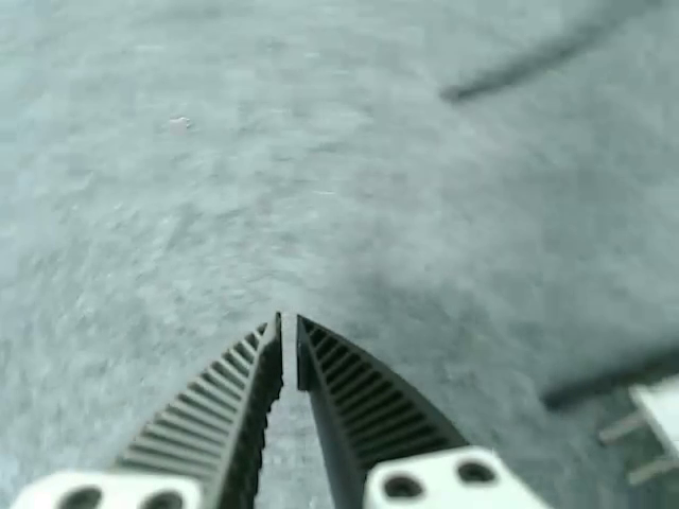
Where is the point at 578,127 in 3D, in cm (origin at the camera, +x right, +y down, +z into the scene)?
(8.5, -4.4, 16.8)

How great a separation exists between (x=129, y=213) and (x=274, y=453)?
0.108 meters

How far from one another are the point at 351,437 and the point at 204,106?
0.160 m

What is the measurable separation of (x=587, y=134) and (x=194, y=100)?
15.2cm

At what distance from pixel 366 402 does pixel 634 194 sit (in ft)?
0.409

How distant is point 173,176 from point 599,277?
0.160 meters

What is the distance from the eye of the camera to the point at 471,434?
14.9 centimetres

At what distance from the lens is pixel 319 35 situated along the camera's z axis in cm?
19.7

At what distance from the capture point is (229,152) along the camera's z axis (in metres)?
0.192

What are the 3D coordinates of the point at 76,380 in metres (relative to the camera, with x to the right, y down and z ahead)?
(-0.096, 0.047, 0.177)

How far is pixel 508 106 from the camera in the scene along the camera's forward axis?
6.89 inches

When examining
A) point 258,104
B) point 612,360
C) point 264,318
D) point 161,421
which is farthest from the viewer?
point 258,104

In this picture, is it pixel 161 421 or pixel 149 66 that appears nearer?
pixel 161 421

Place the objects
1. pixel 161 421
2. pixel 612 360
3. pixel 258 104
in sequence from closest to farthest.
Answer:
pixel 161 421
pixel 612 360
pixel 258 104

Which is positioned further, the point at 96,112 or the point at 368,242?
the point at 96,112

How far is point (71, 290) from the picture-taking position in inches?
7.37

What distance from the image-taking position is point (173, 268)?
18.2cm

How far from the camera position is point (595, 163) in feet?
0.538

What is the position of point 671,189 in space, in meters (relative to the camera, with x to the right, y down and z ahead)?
(0.110, -0.021, 0.157)

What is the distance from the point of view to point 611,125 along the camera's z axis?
16.6cm

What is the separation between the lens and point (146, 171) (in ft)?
0.643

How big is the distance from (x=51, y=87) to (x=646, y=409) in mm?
260

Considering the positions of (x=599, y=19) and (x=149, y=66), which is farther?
(x=149, y=66)
